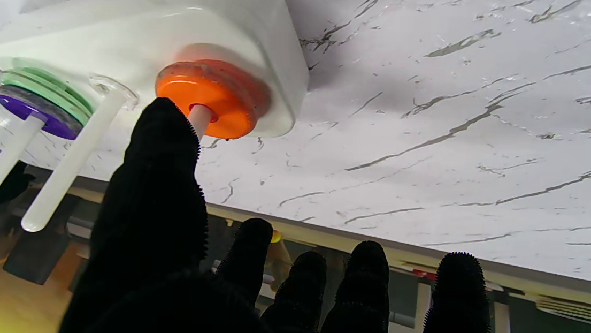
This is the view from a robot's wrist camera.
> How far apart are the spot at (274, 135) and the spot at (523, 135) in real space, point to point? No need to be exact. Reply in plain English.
Going straight from the spot at (274, 135) to the spot at (523, 135) covers 5 inches.
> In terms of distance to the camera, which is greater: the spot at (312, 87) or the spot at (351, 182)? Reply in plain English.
Of the spot at (312, 87) and the spot at (351, 182), the camera is farther from the spot at (351, 182).
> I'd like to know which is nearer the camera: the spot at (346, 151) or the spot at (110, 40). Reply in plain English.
Between the spot at (346, 151) and the spot at (110, 40), the one more in the foreground is the spot at (110, 40).
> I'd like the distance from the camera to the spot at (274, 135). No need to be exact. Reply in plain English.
The range from the camera to the spot at (274, 135) is 6 inches.
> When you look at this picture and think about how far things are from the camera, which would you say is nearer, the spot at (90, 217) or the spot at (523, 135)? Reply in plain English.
Between the spot at (90, 217) and the spot at (523, 135), the one more in the foreground is the spot at (523, 135).
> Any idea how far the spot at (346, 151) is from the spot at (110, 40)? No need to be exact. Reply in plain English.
The Euclidean distance from the spot at (346, 151) to the spot at (110, 40) measures 6 inches.
